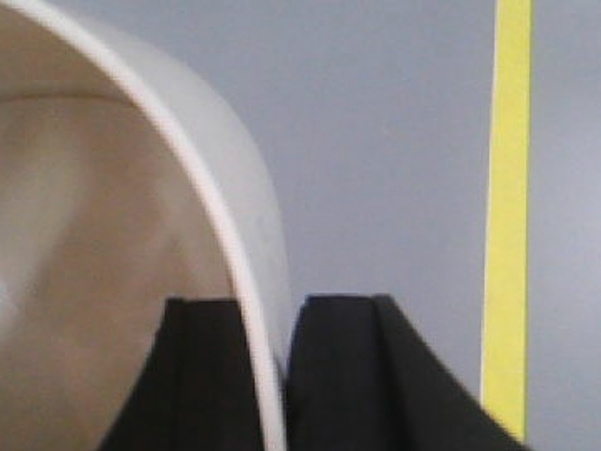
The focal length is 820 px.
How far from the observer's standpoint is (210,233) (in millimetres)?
186

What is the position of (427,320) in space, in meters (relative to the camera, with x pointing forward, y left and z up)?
(1.125, -0.168, -0.125)

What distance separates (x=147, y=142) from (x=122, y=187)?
14 mm

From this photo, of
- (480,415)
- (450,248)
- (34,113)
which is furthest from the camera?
(450,248)

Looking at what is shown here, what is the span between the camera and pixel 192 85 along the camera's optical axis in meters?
0.131

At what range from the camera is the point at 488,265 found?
1.148 m

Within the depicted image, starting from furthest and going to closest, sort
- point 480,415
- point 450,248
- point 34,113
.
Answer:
point 450,248 > point 34,113 > point 480,415

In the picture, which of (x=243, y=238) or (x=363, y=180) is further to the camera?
(x=363, y=180)

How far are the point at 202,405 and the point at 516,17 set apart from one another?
1.339 meters

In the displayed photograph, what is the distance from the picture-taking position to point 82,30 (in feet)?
0.360

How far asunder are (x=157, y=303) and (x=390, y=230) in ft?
3.293

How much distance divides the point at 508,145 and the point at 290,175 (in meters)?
0.326

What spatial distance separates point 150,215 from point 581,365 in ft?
3.229

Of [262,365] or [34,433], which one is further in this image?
[34,433]

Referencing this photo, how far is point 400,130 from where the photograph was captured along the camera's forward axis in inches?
49.48

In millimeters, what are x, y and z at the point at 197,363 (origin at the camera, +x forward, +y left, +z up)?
(99, 12, -16)

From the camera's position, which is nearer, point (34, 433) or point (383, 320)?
point (383, 320)

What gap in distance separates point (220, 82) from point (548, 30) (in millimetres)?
534

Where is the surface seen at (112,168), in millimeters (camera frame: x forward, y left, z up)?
(193, 44, 13)

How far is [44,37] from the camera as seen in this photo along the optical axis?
0.152m

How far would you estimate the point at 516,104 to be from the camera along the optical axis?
1.257 m

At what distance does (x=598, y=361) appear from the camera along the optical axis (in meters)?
1.082

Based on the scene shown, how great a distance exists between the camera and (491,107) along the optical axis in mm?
1261
